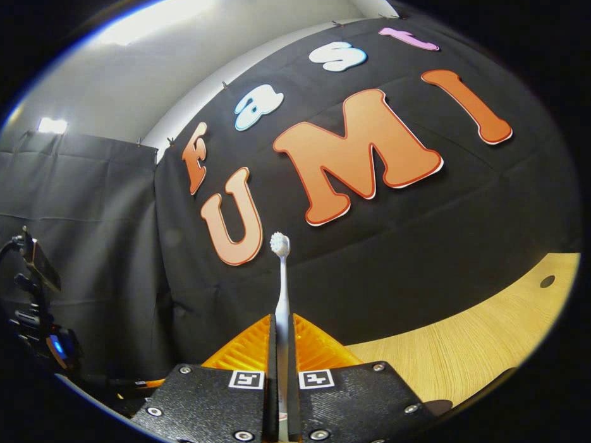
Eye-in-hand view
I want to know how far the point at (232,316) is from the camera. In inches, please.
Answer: About 26.7 in.
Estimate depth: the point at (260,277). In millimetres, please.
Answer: It's about 624 mm away.
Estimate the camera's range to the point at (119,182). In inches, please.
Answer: I'd estimate 31.2 in.
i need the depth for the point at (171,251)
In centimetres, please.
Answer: Approximately 87.3 cm.
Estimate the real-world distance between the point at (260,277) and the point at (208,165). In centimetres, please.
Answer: It comes to 57.8 cm.
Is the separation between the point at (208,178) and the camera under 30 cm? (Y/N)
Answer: N.
